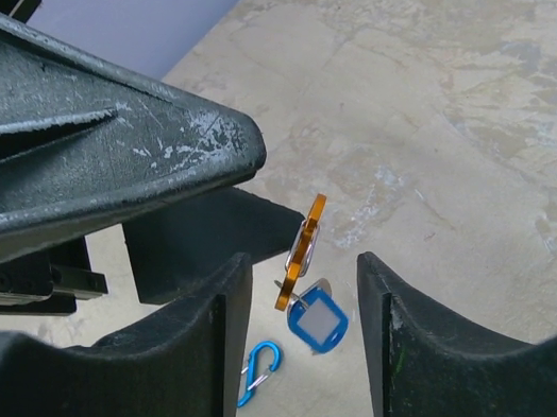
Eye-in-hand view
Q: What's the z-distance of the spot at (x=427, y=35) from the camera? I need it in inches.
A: around 14.8 inches
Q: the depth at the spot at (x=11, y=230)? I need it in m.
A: around 0.084 meters
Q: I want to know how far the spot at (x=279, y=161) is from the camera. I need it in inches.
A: around 15.0 inches
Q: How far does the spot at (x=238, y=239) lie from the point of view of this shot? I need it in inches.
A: around 6.9 inches
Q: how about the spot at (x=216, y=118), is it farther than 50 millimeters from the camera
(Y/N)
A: Y
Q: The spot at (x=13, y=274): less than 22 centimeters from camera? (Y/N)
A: Y
